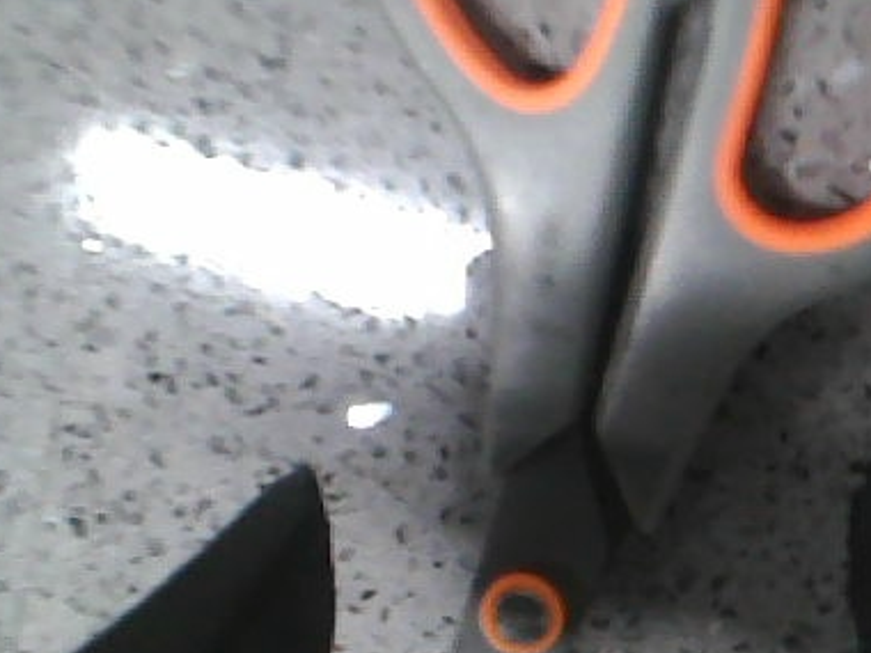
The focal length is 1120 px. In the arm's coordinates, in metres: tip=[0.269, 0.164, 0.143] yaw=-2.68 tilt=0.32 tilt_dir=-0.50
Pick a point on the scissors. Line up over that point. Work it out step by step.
Scissors: pixel (624, 319)
Going straight down, the gripper lands at: (633, 492)
Error right in the image: about 0.000 m
Error up in the image: about 0.021 m
Image right, in the arm's axes = (cos(yaw), sin(yaw)) = (cos(-2.68), sin(-2.68)) = (-0.895, -0.445)
Image up, in the arm's axes = (-sin(yaw), cos(yaw)) = (0.445, -0.895)
Move = error right * image right + error up * image up = 0.000 * (-0.895, -0.445) + 0.021 * (0.445, -0.895) = (0.009, -0.019) m
New position = tip + move = (0.269, 0.164) + (0.009, -0.019) = (0.278, 0.145) m
Length of the move = sqrt(0.009^2 + (-0.019)^2) = 0.021 m
Lined up before moving (within 0.02 m)? 0.021 >= 0.02, so no
